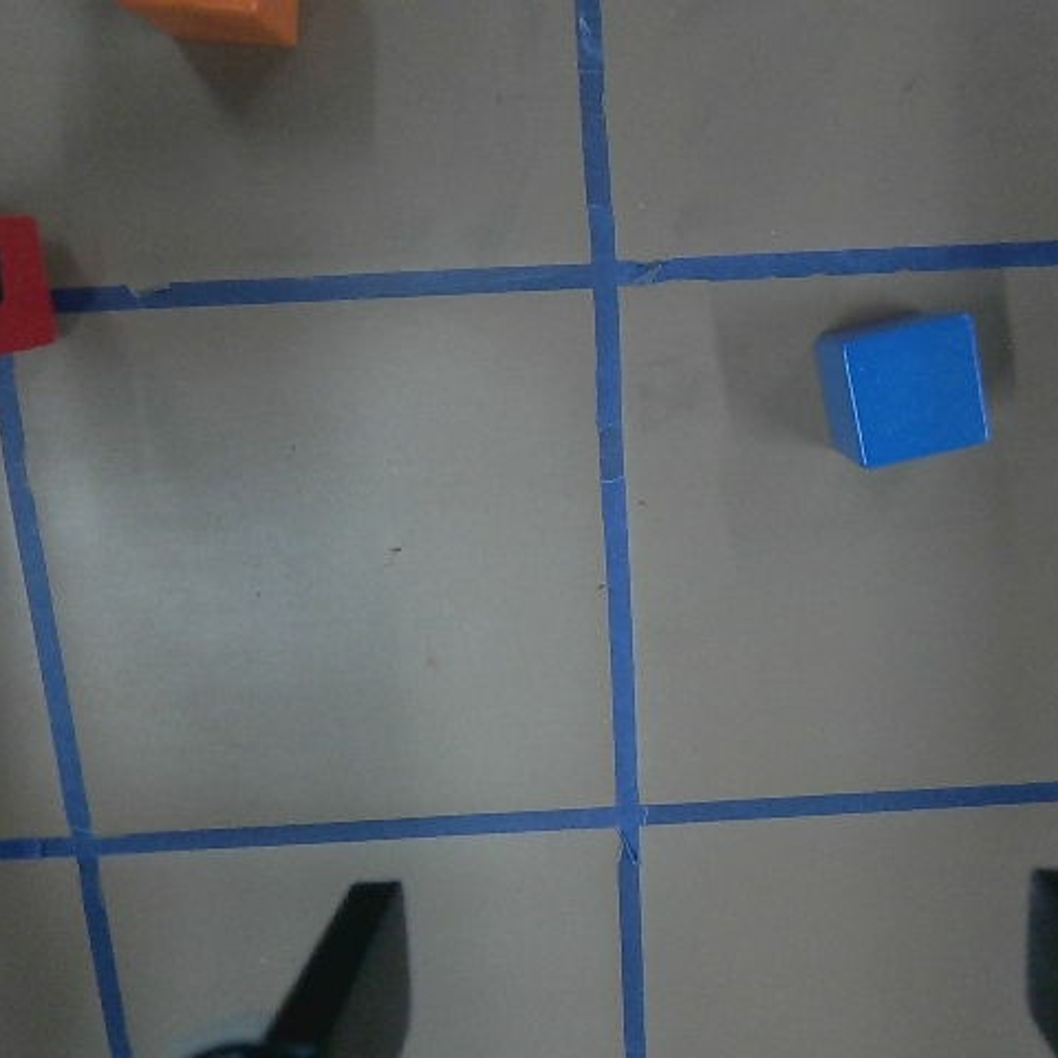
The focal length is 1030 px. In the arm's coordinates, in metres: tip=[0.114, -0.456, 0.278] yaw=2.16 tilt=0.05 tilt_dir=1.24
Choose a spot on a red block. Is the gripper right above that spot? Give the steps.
Red block: at (20, 325)
Spot straight below the gripper: (645, 565)
Offset right in the image ≈ -0.232 m
Offset up in the image ≈ 0.107 m
Image right, in the arm's axes = (cos(yaw), sin(yaw)) = (cos(2.16), sin(2.16)) = (-0.556, 0.831)
Image up, in the arm's axes = (-sin(yaw), cos(yaw)) = (-0.831, -0.556)
Move = offset right · image right + offset up · image up = -0.232 · (-0.556, 0.831) + 0.107 · (-0.831, -0.556) = (0.040, -0.252) m
New position = tip + move = (0.114, -0.456) + (0.040, -0.252) = (0.154, -0.708) m
Distance to move = √(0.040² + (-0.252)²) = 0.255 m
Lined up (within 0.02 m)? 0.255 ≥ 0.02, so no
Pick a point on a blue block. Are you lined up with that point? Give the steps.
Blue block: at (902, 380)
Spot straight below the gripper: (645, 565)
Offset right in the image ≈ 0.096 m
Offset up in the image ≈ 0.077 m
Image right, in the arm's axes = (cos(yaw), sin(yaw)) = (cos(2.16), sin(2.16)) = (-0.556, 0.831)
Image up, in the arm's axes = (-sin(yaw), cos(yaw)) = (-0.831, -0.556)
Move = offset right · image right + offset up · image up = 0.096 · (-0.556, 0.831) + 0.077 · (-0.831, -0.556) = (-0.117, 0.037) m
New position = tip + move = (0.114, -0.456) + (-0.117, 0.037) = (-0.003, -0.419) m
Distance to move = √((-0.117)² + 0.037²) = 0.123 m
Lined up (within 0.02 m)? 0.123 ≥ 0.02, so no
